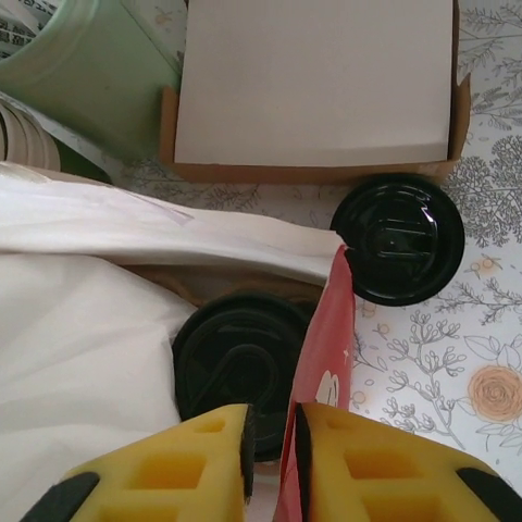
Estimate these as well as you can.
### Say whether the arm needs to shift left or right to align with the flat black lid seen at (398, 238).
Right

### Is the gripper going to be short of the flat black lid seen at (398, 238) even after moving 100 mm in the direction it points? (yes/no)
Yes

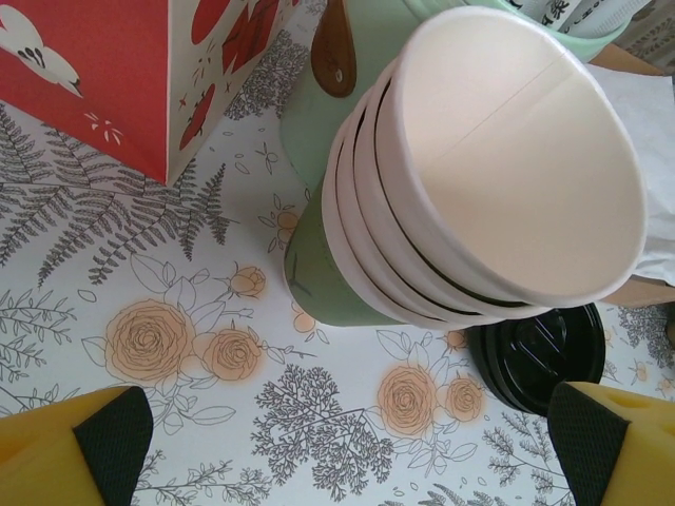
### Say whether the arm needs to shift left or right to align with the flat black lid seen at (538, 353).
Right

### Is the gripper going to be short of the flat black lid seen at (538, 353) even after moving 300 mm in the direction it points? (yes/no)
No

